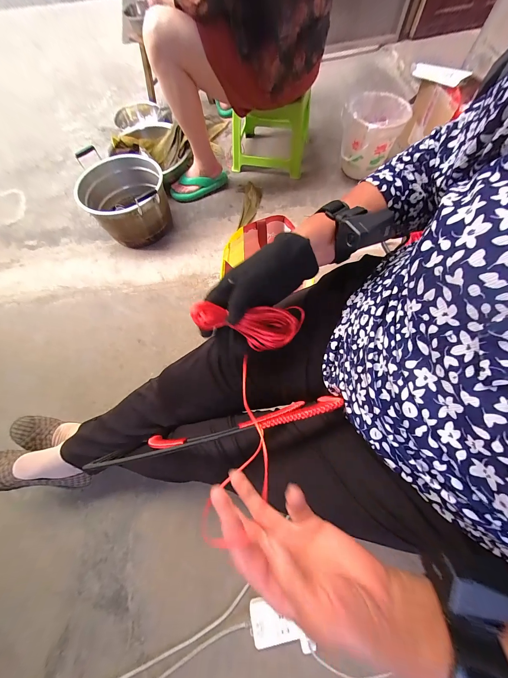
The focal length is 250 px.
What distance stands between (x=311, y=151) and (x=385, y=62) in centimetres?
65.0

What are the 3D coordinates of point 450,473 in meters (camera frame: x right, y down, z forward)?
(0.158, 0.109, 0.203)

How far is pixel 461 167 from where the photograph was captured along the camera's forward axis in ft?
0.762

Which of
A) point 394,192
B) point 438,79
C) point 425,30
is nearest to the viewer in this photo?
point 394,192

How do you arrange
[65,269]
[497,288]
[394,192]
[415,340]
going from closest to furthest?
[497,288] < [415,340] < [394,192] < [65,269]

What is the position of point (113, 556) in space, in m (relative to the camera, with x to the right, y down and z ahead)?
(-0.358, 0.551, 0.637)

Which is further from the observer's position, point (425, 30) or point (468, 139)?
point (425, 30)

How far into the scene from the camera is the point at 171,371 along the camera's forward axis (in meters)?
0.408

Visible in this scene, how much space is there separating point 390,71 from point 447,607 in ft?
6.302

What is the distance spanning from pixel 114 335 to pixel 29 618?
74.6cm

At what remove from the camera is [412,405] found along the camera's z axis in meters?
0.214

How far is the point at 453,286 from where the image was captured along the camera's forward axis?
17.4 centimetres

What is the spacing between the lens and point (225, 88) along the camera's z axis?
84.3 centimetres

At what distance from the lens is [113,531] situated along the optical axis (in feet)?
2.155

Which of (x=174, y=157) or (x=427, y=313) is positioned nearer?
(x=427, y=313)

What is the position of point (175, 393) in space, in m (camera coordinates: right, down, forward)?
(-0.128, 0.089, 0.407)

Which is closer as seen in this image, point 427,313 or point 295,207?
point 427,313

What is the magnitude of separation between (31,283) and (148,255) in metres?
0.473

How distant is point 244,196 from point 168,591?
53.15 inches

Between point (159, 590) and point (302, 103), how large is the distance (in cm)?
155.2

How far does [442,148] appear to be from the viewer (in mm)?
268

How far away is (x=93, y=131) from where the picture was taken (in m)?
1.340

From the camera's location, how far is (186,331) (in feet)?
2.819
